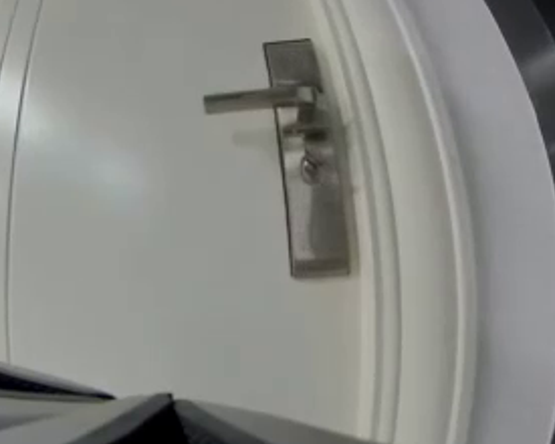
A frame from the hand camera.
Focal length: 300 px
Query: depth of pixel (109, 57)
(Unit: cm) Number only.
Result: 42.2
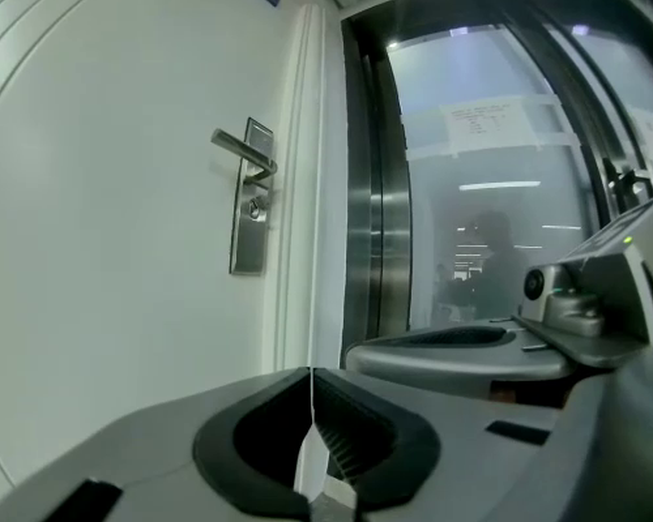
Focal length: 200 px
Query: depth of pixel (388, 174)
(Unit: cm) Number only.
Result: 71.4
